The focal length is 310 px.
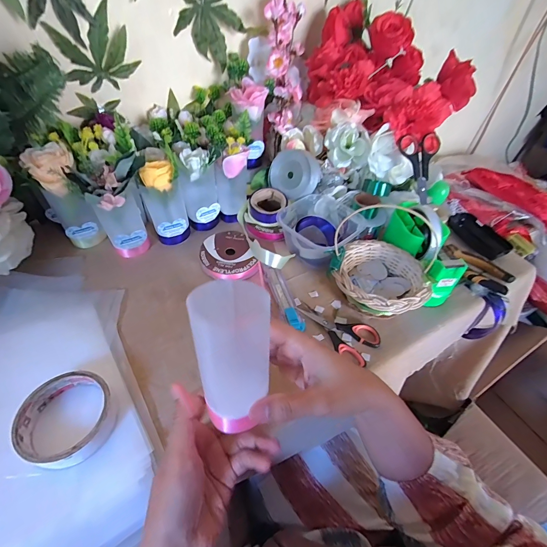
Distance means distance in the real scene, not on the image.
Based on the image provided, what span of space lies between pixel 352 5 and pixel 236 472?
2.397 ft

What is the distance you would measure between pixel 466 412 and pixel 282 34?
2.602 feet

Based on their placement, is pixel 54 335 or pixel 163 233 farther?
pixel 163 233

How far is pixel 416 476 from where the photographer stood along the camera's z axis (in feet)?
0.96

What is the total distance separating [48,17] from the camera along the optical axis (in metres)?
0.39

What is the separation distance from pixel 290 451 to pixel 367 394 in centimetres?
23.6

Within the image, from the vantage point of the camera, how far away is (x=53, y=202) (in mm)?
444

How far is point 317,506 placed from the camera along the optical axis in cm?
40.3

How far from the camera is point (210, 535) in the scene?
24.1 cm

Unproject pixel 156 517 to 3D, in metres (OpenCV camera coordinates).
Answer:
(-0.082, 0.172, 0.220)

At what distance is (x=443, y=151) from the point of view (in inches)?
48.07

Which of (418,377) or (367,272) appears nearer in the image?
(367,272)

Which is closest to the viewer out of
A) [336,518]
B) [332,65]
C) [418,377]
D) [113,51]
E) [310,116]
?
[336,518]

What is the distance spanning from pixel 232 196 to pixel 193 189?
73mm

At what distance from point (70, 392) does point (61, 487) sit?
0.306 feet

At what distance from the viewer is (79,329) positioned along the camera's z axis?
0.40 meters

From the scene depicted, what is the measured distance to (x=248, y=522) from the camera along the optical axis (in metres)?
0.43

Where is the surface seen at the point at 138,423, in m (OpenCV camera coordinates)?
(-0.141, 0.156, 0.326)

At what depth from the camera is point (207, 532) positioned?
0.24 metres

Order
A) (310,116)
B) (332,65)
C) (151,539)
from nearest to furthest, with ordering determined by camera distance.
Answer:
1. (151,539)
2. (332,65)
3. (310,116)

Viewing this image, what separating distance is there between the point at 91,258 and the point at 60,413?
0.790 feet

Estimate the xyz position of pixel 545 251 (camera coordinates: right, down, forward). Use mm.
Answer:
(771, -63, 886)
